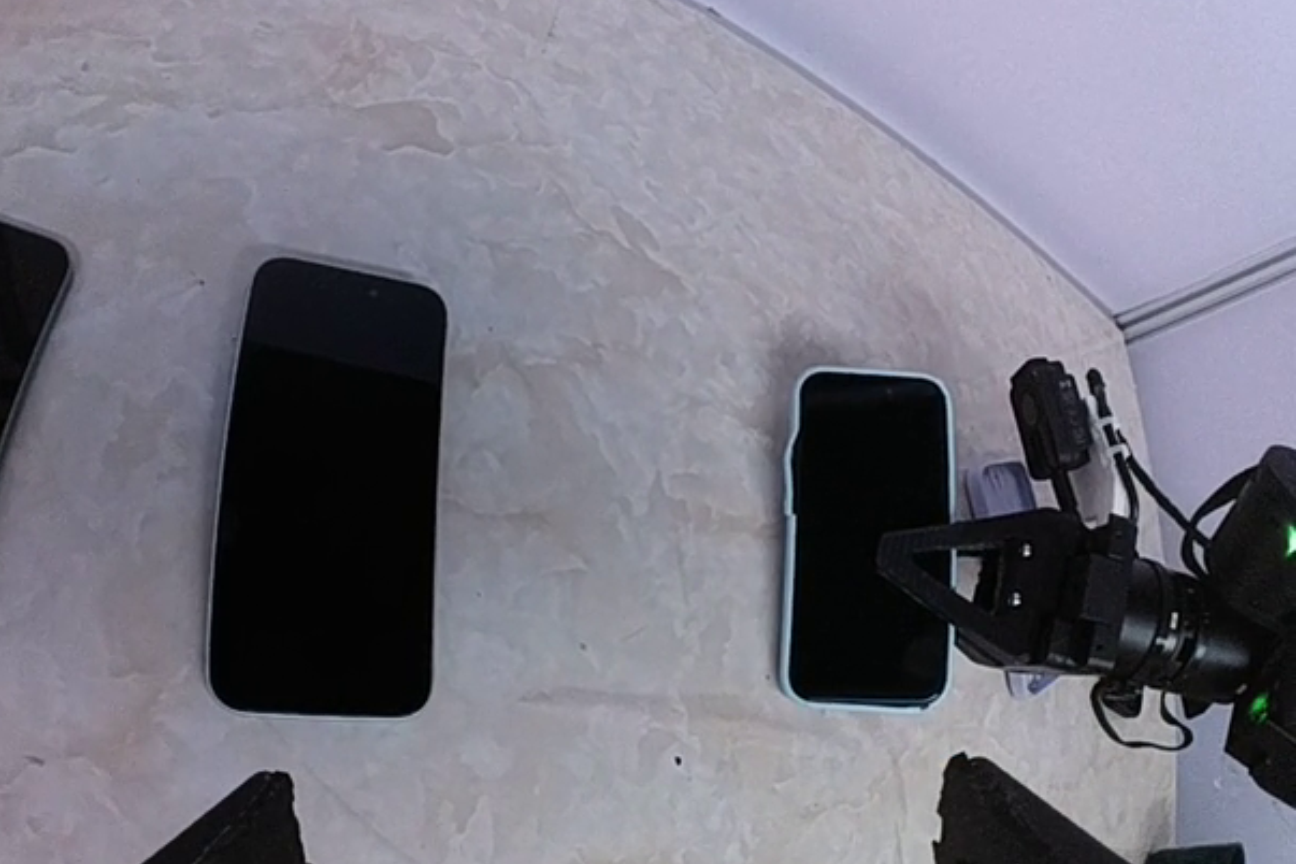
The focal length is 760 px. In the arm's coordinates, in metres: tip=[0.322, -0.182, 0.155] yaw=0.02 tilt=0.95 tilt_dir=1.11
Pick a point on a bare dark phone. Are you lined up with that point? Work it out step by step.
Bare dark phone: at (329, 488)
Spot straight below the gripper: (356, 753)
Offset right in the picture ≈ -0.014 m
Offset up in the picture ≈ 0.080 m
Picture right, in the arm's axes = (cos(yaw), sin(yaw)) = (cos(0.02), sin(0.02)) = (1.000, 0.020)
Picture up, in the arm's axes = (-sin(yaw), cos(yaw)) = (-0.020, 1.000)
Move = offset right × picture right + offset up × picture up = -0.014 × (1.000, 0.020) + 0.080 × (-0.020, 1.000) = (-0.016, 0.080) m
New position = tip + move = (0.322, -0.182) + (-0.016, 0.080) = (0.306, -0.102) m
Length of the move = √((-0.016)² + 0.080²) = 0.082 m
Lined up (within 0.02 m)? 0.082 ≥ 0.02, so no
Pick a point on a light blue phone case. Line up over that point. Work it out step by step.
Light blue phone case: at (789, 585)
Spot straight below the gripper: (356, 753)
Offset right in the picture ≈ 0.177 m
Offset up in the picture ≈ 0.064 m
Picture right, in the arm's axes = (cos(yaw), sin(yaw)) = (cos(0.02), sin(0.02)) = (1.000, 0.020)
Picture up, in the arm's axes = (-sin(yaw), cos(yaw)) = (-0.020, 1.000)
Move = offset right × picture right + offset up × picture up = 0.177 × (1.000, 0.020) + 0.064 × (-0.020, 1.000) = (0.176, 0.068) m
New position = tip + move = (0.322, -0.182) + (0.176, 0.068) = (0.498, -0.114) m
Length of the move = √(0.176² + 0.068²) = 0.189 m
Lined up before moving (within 0.02 m)? 0.189 ≥ 0.02, so no
